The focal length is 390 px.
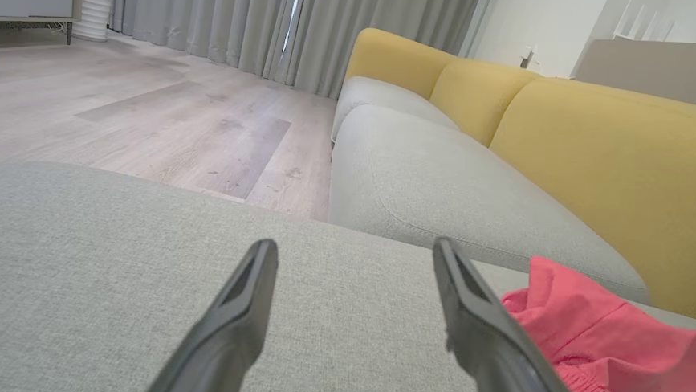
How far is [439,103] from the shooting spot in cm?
252.7

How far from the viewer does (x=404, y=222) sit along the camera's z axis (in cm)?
61.9

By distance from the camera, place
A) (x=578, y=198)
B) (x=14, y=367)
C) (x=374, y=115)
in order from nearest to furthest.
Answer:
(x=14, y=367) < (x=578, y=198) < (x=374, y=115)

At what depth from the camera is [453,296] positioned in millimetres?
87

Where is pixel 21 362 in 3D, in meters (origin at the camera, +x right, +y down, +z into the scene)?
(-0.157, 0.080, 0.180)

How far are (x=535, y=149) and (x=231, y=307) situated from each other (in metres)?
1.404

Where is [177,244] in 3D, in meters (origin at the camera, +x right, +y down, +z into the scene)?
(-0.133, 0.038, 0.305)

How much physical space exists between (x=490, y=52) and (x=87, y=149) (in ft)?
8.479

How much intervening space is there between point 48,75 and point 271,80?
1912 millimetres

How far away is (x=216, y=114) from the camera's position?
204.2 cm

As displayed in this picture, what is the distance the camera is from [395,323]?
0.933 ft

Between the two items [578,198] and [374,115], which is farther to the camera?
[374,115]

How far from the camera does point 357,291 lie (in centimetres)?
30.9

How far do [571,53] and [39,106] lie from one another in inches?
88.00

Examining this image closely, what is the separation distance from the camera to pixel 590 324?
0.833 feet

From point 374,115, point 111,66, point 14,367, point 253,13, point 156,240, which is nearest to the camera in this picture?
point 14,367

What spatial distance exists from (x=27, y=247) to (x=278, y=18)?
140.13 inches

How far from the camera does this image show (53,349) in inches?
7.52

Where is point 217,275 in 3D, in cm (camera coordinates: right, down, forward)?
(-9.4, 5.7, 28.1)

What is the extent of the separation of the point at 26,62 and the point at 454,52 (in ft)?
10.128

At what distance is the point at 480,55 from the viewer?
301.3 centimetres

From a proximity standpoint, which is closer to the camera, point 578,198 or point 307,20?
point 578,198

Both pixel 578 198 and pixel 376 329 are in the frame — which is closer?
pixel 376 329
